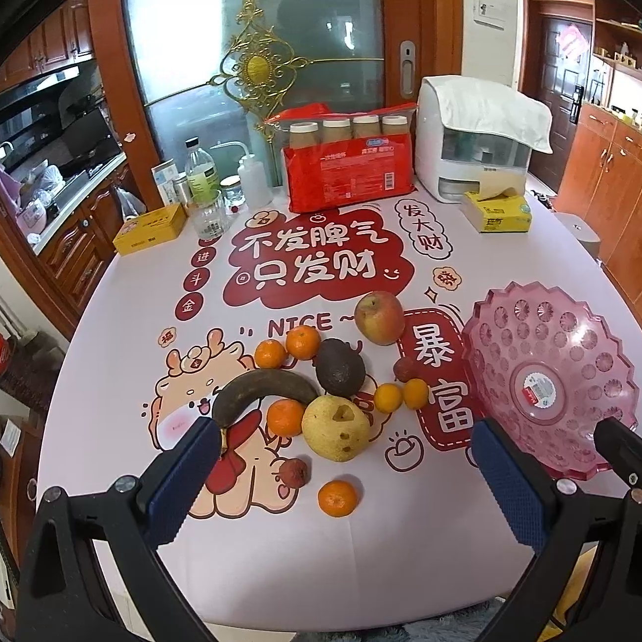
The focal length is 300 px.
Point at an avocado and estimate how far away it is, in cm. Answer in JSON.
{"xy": [340, 371], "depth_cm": 33.7}
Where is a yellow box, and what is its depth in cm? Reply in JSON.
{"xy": [159, 226], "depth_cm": 57.8}
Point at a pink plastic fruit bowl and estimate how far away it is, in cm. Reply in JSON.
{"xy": [548, 371], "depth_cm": 36.0}
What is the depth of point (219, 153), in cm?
58.4
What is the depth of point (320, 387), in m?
0.38
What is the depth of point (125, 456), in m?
0.32
